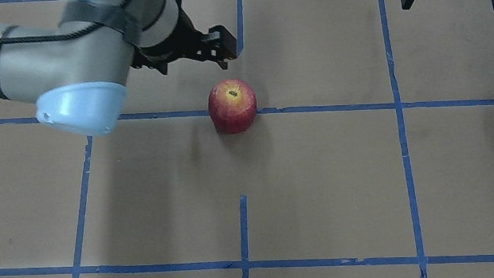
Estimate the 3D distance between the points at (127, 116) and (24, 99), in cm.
35.8
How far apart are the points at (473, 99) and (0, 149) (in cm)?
74.6
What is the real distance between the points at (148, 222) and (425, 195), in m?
0.41
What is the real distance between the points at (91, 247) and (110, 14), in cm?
41.0
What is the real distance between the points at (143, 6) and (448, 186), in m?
0.53
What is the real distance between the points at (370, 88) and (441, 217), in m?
0.23
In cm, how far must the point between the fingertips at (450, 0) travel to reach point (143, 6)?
31.1
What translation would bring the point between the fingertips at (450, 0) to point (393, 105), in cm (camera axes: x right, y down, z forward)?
3.4, 9.8, 31.2
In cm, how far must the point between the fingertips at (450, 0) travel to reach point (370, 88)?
33.5
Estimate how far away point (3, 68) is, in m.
0.52
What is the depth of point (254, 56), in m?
0.92
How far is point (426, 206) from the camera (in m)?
0.81
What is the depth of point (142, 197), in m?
0.83
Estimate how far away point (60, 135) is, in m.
0.89
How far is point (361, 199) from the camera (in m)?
0.81
